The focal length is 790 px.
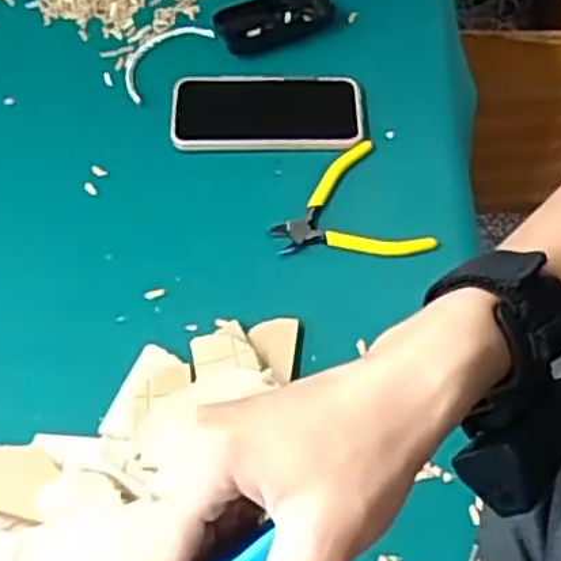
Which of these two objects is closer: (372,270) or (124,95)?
(372,270)

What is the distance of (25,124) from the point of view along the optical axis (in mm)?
689

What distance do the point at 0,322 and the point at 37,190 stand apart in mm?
121

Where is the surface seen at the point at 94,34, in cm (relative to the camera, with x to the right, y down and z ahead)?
(-17.4, -23.1, 73.7)

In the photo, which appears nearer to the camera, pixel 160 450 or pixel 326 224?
pixel 160 450

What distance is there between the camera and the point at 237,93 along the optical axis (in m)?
0.688

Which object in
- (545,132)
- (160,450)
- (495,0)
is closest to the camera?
(160,450)

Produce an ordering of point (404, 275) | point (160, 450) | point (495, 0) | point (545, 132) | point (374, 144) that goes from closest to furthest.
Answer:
point (160, 450) < point (404, 275) < point (374, 144) < point (545, 132) < point (495, 0)

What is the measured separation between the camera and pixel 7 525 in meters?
0.508

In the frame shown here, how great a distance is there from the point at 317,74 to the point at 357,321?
242 millimetres

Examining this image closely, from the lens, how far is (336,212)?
622mm

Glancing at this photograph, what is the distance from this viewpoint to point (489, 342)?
28.2 cm

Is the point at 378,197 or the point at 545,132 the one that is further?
the point at 545,132

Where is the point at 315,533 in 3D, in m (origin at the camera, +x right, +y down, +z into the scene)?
(0.011, 0.075, 0.243)

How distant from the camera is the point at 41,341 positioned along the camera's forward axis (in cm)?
58.3

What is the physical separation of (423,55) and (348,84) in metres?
0.104

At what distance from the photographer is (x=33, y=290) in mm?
610

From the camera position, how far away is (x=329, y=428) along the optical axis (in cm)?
25.7

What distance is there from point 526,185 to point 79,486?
3.475 ft

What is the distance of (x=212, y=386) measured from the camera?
0.533 m

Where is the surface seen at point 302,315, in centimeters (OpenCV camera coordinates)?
(1.6, 2.6, 58.4)

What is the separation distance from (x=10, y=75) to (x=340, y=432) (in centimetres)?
57.8

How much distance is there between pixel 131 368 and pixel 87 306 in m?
0.061
